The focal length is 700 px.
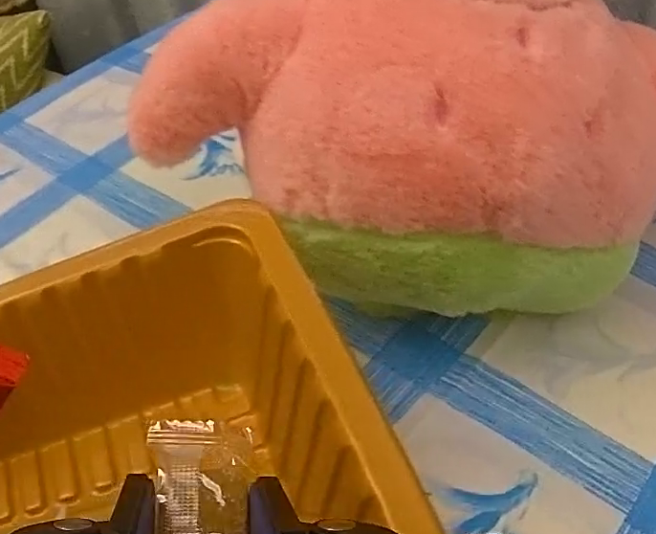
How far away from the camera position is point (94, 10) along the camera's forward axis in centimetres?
100.7

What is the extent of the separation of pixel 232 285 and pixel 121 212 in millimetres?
149

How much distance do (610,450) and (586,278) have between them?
6.4 centimetres

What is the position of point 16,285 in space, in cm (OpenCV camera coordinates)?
(-11.3, 0.6, 24.5)

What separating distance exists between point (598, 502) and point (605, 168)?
114 mm

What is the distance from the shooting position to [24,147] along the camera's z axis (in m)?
0.44

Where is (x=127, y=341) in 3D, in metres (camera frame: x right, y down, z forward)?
(-0.075, 0.028, 0.261)

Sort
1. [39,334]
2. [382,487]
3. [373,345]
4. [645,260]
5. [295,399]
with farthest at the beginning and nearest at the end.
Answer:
[645,260] → [373,345] → [39,334] → [295,399] → [382,487]

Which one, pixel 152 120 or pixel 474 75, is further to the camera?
pixel 152 120

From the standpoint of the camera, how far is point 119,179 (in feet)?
1.32

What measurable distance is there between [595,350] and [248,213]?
152 millimetres

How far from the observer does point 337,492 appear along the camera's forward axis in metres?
0.20

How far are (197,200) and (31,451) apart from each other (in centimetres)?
16.7

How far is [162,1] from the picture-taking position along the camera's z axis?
2.761ft

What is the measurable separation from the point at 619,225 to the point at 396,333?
0.10 meters

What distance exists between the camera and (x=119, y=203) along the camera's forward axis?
15.19 inches

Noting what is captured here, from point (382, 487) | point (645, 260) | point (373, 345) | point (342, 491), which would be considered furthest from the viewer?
point (645, 260)

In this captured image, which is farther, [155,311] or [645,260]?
[645,260]

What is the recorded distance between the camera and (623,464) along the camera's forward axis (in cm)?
24.2

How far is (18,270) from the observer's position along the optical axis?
1.153 feet

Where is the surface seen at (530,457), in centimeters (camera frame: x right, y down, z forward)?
(7.5, 6.7, 24.8)

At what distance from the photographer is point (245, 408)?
10.70 inches

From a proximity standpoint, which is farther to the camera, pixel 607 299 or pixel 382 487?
pixel 607 299
